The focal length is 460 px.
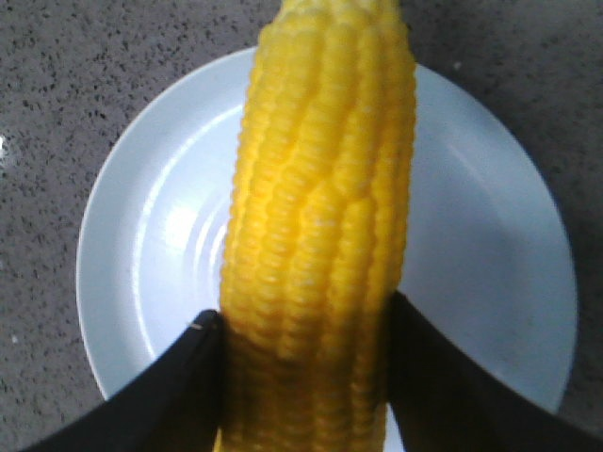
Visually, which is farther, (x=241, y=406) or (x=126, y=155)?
(x=126, y=155)

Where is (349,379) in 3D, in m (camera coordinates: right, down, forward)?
(0.009, 0.030, 0.084)

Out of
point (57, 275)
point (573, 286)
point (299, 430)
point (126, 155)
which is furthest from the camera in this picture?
point (57, 275)

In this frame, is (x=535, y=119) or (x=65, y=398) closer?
(x=535, y=119)

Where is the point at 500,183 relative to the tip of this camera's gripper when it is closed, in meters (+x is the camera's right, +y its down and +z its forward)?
(0.067, -0.043, 0.046)

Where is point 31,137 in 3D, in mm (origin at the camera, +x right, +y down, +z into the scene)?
(-119, -34, 208)

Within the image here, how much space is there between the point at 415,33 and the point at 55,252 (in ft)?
0.586

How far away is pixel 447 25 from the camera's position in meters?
0.175

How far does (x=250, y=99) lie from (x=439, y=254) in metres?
0.103

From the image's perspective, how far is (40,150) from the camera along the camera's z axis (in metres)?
0.208

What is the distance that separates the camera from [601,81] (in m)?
0.168

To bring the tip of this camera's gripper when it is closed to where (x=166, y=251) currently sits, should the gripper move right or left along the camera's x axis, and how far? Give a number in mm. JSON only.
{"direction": "left", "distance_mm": 59}

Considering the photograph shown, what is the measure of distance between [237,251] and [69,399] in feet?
0.515

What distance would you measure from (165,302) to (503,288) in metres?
0.136

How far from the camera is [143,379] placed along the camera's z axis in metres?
0.081

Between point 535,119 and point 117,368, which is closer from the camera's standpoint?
point 535,119

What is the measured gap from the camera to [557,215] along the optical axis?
15.4 cm

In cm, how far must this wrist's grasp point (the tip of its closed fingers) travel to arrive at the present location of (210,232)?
9.1

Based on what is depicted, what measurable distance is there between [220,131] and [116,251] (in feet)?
0.216

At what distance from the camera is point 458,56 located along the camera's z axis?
0.175 metres

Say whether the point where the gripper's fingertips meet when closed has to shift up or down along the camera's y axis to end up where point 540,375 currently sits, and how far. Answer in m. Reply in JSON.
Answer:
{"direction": "down", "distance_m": 0.025}

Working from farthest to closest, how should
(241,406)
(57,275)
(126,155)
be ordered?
(57,275) > (126,155) > (241,406)

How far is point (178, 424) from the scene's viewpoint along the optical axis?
6.9cm

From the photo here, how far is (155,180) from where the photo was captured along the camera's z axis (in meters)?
0.193

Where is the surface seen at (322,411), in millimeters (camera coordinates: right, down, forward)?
(5, 42, 100)

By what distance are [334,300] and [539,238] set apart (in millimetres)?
96

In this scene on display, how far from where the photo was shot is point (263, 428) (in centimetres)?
7.3
